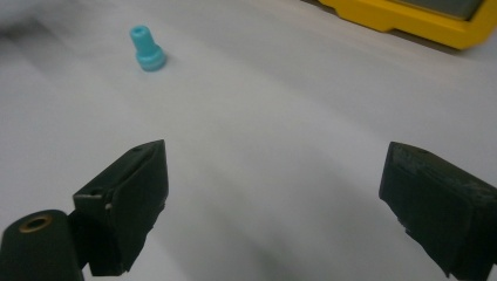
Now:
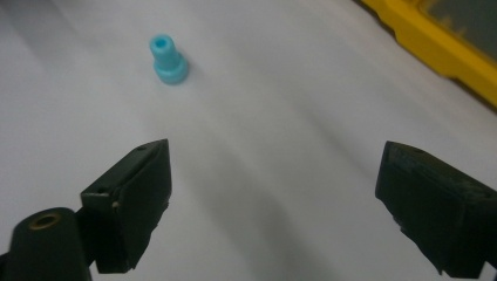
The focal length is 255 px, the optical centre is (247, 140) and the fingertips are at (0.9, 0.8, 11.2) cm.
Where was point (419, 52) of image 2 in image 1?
[357, 17]
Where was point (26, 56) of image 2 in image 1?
[28, 72]
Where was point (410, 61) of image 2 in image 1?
[353, 27]
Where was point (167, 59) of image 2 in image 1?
[146, 47]
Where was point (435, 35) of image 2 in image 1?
out of view
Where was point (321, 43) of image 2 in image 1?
[276, 27]
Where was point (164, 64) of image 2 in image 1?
[143, 51]
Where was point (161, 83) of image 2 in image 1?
[142, 71]
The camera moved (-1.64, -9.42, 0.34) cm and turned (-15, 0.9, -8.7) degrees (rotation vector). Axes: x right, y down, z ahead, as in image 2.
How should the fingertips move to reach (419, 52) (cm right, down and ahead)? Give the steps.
Match in image 1: (357, 17)
Lens distortion: small
Without the rotation = (357, 17) rotated by (15, -0.9, 8.7) degrees = (397, -55)
Disparity in y = -55 - 52 = -107 px
Pixels from centre = -55 - 140 = -195 px
Depth = (focal length · move down - pixels from centre · move ahead) / disparity = (255 · (-9.42) - (-195) · 0.34) / (-107) = (-2402.1 - (-66.3)) / (-107) = -2335.8 / (-107) = 21.8 cm
Right of the camera ≈ 14.8 cm
Down from the camera ≈ -7.7 cm
From the fingertips = (right, down, depth) - fingertips = (14.8, -7.7, 21.8) - (0.9, 0.8, 11.2) = (13.9, -8.5, 10.6) cm
Between the fingers? no
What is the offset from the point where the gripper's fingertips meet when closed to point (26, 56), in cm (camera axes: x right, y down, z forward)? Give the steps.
Match in image 1: (28, 72)
Lens distortion: small
Without the rotation = (28, 72) rotated by (15, -0.9, 8.7) degrees = (11, -48)
Disparity in y = -48 - 56 = -104 px
Pixels from centre = -48 - 140 = -188 px
Depth = (focal length · move down - pixels from centre · move ahead) / disparity = (255 · (-9.42) - (-188) · 0.34) / (-104) = (-2402.1 - (-63.92)) / (-104) = -2338.18 / (-104) = 22.5 cm
Right of the camera ≈ -19.7 cm
Down from the camera ≈ -7.5 cm
From the fingertips = (right, down, depth) - fingertips = (-19.7, -7.5, 22.5) - (0.9, 0.8, 11.2) = (-20.6, -8.3, 11.3) cm
Between the fingers? no
